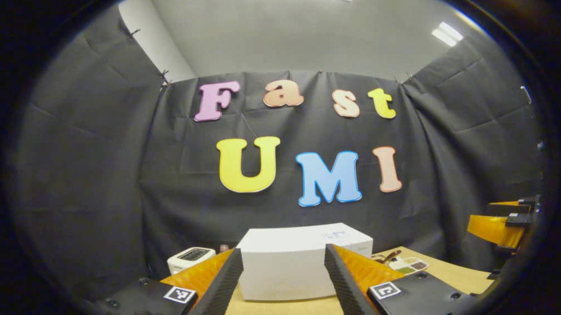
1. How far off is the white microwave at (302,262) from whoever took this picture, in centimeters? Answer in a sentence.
Along the camera's viewing axis, the white microwave at (302,262) is 43.9 centimeters out.
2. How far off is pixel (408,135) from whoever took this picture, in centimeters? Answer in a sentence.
Along the camera's viewing axis, pixel (408,135) is 105.3 centimeters out.
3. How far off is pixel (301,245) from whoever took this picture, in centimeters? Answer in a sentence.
Along the camera's viewing axis, pixel (301,245) is 47.7 centimeters out.
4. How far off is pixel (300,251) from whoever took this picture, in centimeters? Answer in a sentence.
Along the camera's viewing axis, pixel (300,251) is 44.5 centimeters out.
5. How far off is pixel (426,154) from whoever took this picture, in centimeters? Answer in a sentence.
Along the camera's viewing axis, pixel (426,154) is 96.9 centimeters out.
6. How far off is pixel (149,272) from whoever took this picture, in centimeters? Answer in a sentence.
Along the camera's viewing axis, pixel (149,272) is 62.5 centimeters out.
